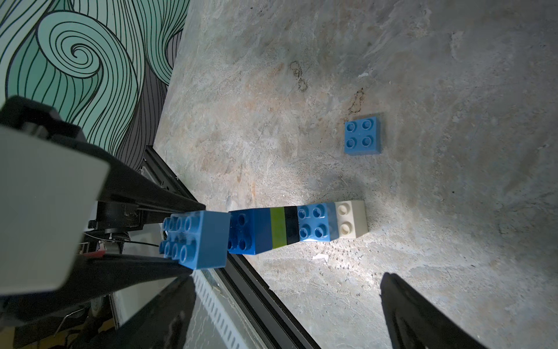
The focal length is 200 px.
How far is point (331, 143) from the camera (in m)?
0.23
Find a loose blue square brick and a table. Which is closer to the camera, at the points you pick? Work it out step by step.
Loose blue square brick: at (362, 135), depth ≈ 19.5 cm
Table: at (453, 256), depth ≈ 16.1 cm
Comparison: 16.1 < 19.5
Closer: table
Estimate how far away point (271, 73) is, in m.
0.30
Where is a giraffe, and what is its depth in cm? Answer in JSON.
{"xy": [291, 225], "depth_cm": 18.1}
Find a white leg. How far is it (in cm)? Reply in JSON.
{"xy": [350, 219], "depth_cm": 17.9}
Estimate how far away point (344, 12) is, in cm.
23.4
